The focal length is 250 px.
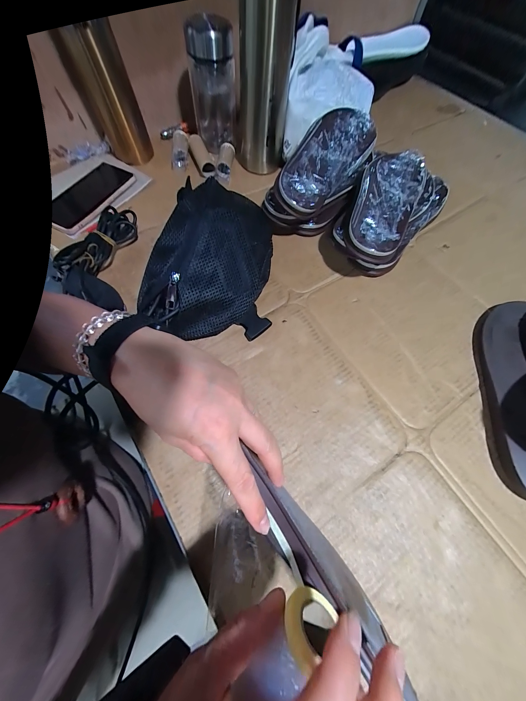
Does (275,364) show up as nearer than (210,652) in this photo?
No

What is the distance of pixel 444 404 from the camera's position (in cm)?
31.3

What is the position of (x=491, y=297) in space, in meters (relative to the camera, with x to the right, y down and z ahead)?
(0.363, -0.082, 0.392)

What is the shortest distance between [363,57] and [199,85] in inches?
16.11

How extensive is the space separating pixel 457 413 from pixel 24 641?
434mm

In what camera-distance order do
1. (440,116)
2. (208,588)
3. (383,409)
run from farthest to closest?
(440,116), (383,409), (208,588)

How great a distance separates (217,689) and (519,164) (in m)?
0.884

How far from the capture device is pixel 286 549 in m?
0.174

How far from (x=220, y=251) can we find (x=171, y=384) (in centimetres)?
19.9

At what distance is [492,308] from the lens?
1.230ft

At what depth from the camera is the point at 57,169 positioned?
46.7cm

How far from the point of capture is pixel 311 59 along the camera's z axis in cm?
43.0

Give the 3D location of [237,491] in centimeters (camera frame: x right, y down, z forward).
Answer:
(-1.7, 9.5, 16.4)

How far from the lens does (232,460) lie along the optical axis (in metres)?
0.161

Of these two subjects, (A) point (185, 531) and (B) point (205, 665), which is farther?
(A) point (185, 531)

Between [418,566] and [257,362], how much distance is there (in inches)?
10.57

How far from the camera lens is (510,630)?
0.727 feet

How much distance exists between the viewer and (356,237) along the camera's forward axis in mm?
333

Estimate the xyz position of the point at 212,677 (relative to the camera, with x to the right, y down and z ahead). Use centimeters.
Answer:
(-2.7, 17.3, 12.8)

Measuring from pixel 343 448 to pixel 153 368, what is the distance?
0.754 feet

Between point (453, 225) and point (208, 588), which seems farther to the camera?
point (453, 225)

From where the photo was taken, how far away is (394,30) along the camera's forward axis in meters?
0.615

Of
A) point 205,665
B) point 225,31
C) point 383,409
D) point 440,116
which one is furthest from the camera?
point 440,116
